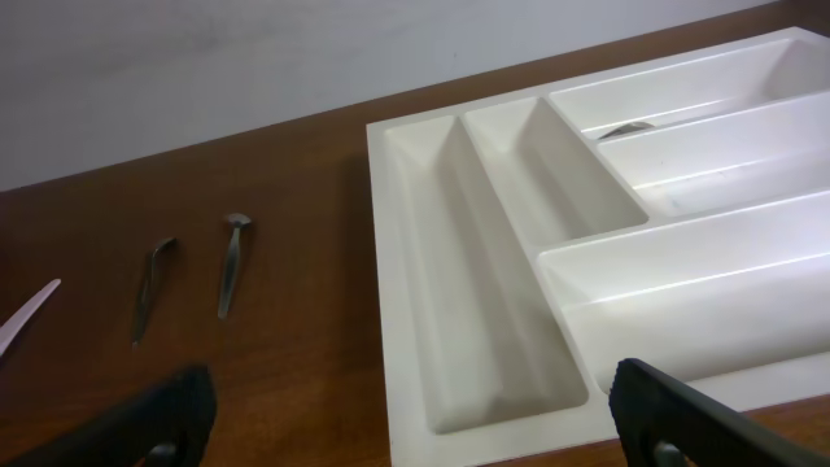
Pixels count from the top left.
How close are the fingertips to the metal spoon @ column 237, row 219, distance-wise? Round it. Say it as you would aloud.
Thirty-eight centimetres
